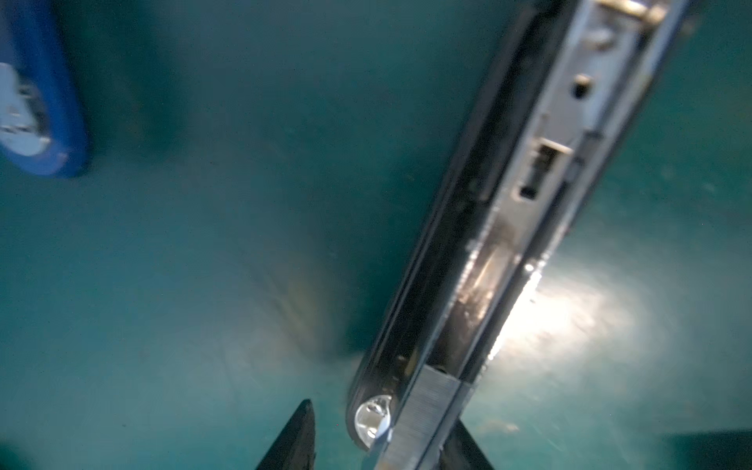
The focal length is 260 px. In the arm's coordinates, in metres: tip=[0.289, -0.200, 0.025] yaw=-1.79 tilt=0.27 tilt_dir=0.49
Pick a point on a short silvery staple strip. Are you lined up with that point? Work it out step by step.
Short silvery staple strip: pixel (427, 403)
Where the gripper would land: (374, 382)
Offset right in the picture ≈ 0.018 m
Offset up in the picture ≈ 0.020 m (measured parallel to the ground, though from here the point appears below the landing spot)
Picture right, in the arm's axes = (cos(yaw), sin(yaw)) = (cos(-1.79), sin(-1.79)) = (-0.217, -0.976)
Picture up, in the arm's axes = (-sin(yaw), cos(yaw)) = (0.976, -0.217)
Move = offset right * picture right + offset up * picture up = 0.018 * (-0.217, -0.976) + 0.020 * (0.976, -0.217) = (0.016, -0.022) m
Target = tip + move = (0.289, -0.200) + (0.016, -0.022) = (0.305, -0.222) m
Distance to move = sqrt(0.016^2 + (-0.022)^2) = 0.027 m
Lined up (within 0.02 m)? 0.027 >= 0.02, so no
